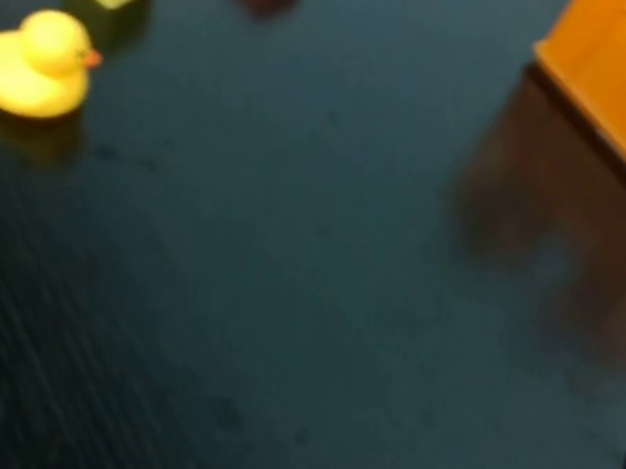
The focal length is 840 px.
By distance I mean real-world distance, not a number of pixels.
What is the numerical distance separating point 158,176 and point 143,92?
5.2 cm

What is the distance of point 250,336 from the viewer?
0.358m

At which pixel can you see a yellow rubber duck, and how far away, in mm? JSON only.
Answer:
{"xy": [33, 62], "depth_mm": 376}

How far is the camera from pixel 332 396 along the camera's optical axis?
0.354 m

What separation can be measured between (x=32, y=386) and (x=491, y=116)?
0.301 metres

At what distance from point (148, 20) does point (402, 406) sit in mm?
240

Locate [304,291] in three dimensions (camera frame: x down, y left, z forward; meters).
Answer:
(0.026, 0.004, 0.380)

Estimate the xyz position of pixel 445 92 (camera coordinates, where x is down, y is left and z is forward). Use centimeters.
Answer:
(-8.3, -7.7, 49.2)

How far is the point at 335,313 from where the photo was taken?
0.379 m

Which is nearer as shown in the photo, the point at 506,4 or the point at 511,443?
the point at 511,443

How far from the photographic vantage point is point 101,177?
1.254 feet

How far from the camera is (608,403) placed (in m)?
0.402

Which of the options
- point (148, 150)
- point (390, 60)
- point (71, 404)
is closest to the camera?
point (71, 404)

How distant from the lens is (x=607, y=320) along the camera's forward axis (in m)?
0.432

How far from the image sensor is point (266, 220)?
397mm

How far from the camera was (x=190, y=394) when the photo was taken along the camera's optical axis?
0.334 m

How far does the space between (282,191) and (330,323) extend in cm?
7.4
